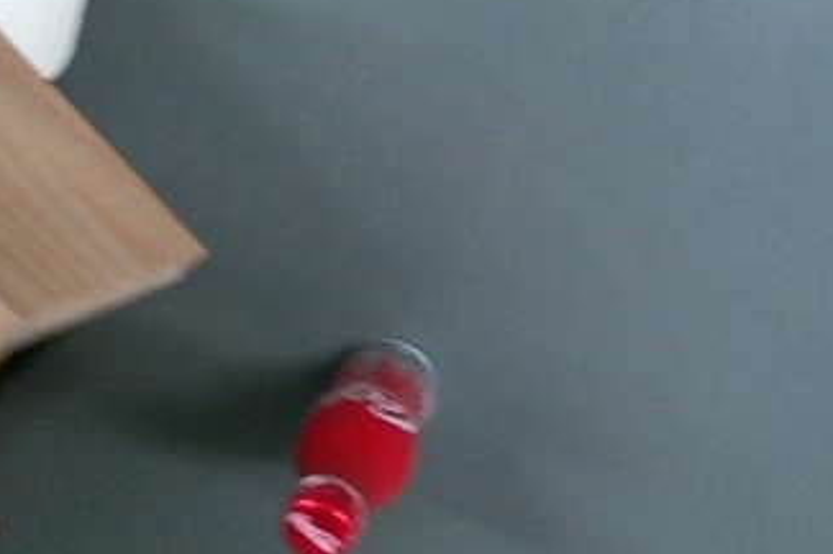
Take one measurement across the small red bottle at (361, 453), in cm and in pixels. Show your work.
Real span ≈ 5.1 cm
Endpoints: (306, 426), (409, 478)
Span in pixels = sqrt((409 - 306)^2 + (478 - 426)^2) = 115 px
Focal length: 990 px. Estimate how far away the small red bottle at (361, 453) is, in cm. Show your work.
Depth = focal length * real span / span in pixels = 990 * 5.1 / 115 = 43.9 cm
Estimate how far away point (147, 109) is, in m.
0.523
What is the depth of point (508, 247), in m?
0.531
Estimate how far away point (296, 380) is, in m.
0.556
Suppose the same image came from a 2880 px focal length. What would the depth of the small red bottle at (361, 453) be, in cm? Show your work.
Depth = focal length * real span / span in pixels = 2880 * 5.1 / 115 = 127.7 cm
